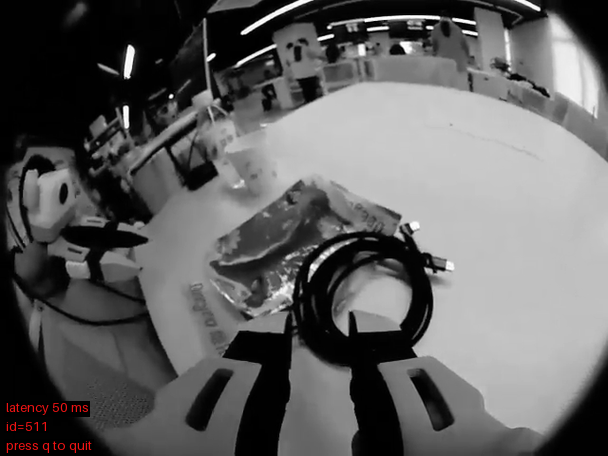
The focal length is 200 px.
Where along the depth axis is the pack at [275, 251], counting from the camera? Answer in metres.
0.17 m
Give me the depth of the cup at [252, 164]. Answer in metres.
0.25 m
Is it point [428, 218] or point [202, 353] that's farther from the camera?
Point [428, 218]
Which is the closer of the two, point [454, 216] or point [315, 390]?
Point [315, 390]
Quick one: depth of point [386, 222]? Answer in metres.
0.17 m
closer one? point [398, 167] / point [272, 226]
Point [272, 226]
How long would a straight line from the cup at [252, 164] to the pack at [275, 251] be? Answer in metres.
0.14 m
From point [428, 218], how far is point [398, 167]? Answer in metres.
0.10 m
